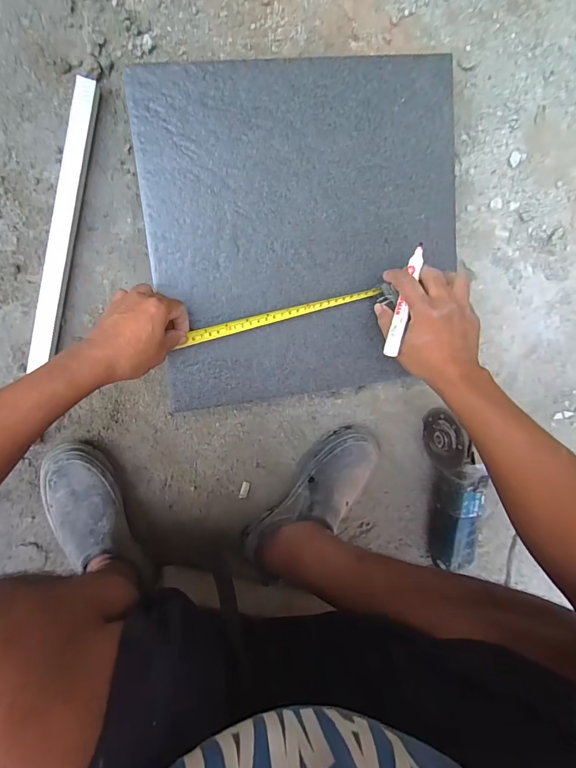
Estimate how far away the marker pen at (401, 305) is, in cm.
43.8
